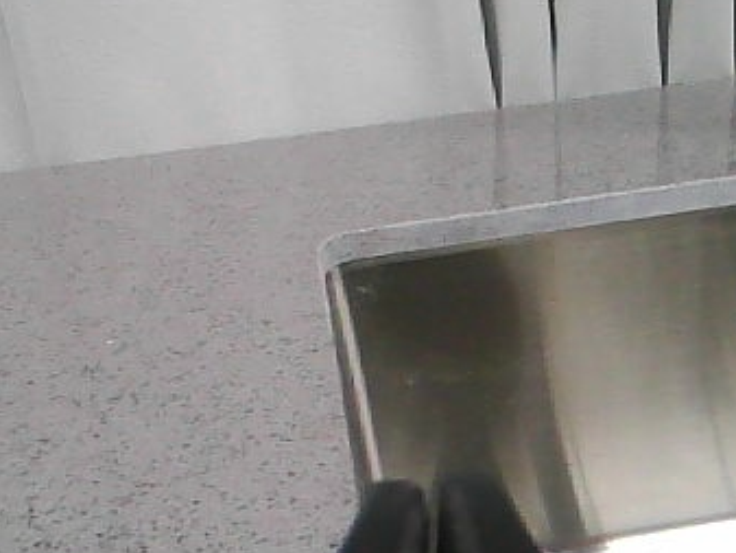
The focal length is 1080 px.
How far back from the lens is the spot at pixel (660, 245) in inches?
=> 20.2
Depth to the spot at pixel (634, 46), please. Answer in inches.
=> 25.6
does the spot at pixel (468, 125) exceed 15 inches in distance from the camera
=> yes
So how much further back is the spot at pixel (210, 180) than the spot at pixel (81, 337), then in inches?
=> 6.3
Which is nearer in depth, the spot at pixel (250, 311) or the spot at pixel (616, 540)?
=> spot at pixel (250, 311)
